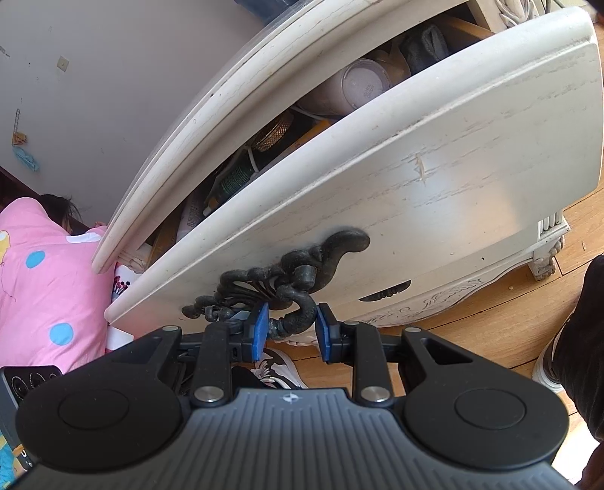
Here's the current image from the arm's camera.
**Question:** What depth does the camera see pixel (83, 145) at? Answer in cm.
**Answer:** Approximately 131.8 cm

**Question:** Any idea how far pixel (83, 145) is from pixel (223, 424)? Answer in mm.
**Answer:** Approximately 1933 mm

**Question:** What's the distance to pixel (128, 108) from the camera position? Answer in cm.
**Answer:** Approximately 122.8 cm

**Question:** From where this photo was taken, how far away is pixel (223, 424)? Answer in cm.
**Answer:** Approximately 4.7 cm

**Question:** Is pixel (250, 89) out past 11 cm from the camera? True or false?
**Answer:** True

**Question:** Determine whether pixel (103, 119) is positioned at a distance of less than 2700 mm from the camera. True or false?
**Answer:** True

